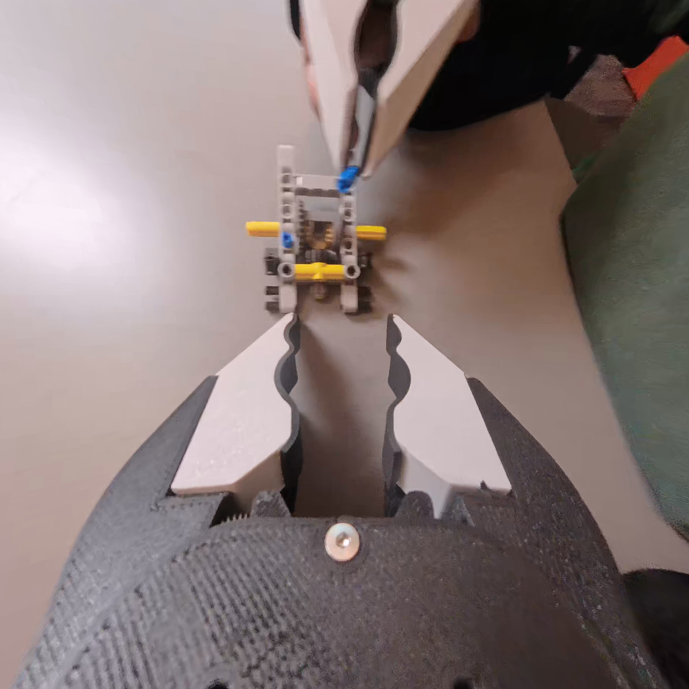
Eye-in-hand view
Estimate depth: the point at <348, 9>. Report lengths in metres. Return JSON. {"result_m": 0.097}
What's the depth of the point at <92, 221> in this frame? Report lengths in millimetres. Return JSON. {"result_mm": 153}
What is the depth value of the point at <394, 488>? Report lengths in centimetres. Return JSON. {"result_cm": 13.6}
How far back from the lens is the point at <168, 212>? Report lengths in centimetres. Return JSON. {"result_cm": 16.1}
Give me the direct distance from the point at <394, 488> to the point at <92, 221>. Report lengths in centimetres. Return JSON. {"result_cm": 20.7}
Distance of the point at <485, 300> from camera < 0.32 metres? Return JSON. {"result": true}
